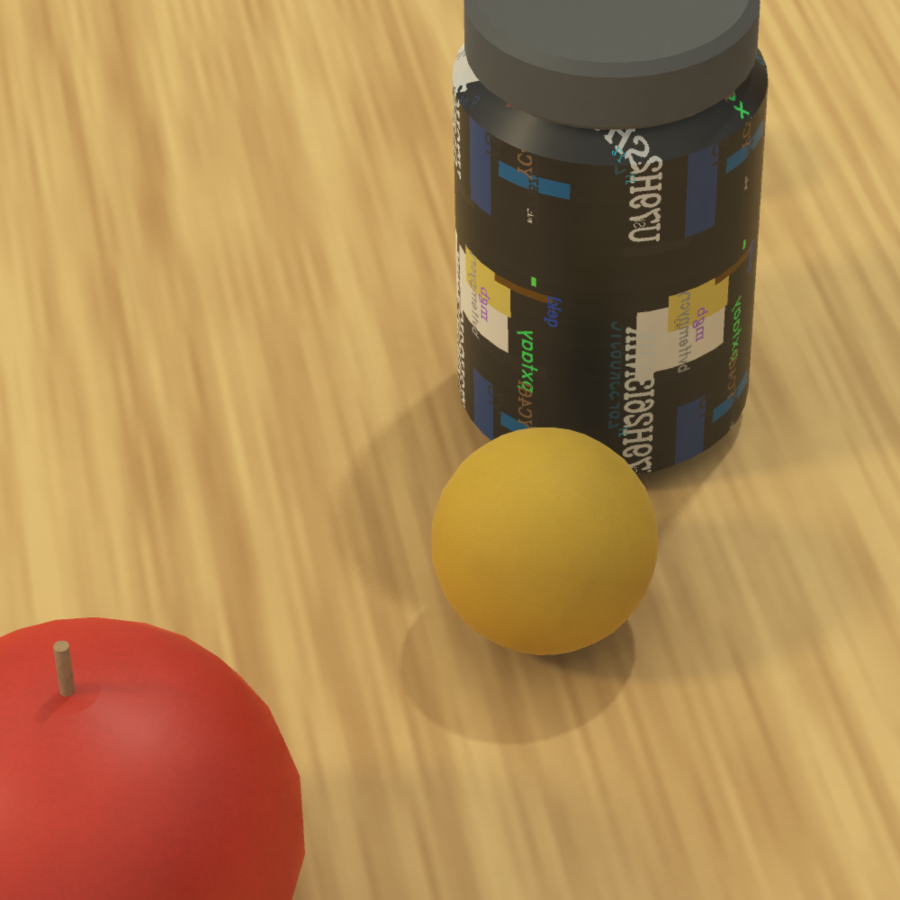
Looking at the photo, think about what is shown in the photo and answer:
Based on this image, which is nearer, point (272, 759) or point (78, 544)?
point (272, 759)

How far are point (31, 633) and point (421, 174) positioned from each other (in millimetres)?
234

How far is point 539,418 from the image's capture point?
59.4 centimetres

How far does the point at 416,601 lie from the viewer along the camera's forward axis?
58.1cm

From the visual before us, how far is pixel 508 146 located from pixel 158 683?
138 mm

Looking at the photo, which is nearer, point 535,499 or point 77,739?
point 77,739

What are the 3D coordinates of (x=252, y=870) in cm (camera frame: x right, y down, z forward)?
(-3.2, 6.8, 47.1)

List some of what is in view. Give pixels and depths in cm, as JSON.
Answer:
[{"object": "jar", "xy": [608, 219], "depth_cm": 55.7}]

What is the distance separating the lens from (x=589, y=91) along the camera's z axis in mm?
541

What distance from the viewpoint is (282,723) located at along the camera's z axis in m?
0.557

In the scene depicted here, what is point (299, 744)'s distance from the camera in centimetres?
55.2

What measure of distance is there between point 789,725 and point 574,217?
0.344 feet

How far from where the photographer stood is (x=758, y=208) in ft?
1.914

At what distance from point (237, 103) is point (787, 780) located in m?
0.253

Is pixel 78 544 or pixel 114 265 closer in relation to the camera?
pixel 78 544

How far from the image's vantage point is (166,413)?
0.626m

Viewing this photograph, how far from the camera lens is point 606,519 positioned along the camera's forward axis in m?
0.543

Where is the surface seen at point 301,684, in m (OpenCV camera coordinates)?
(-0.029, 0.045, 0.564)
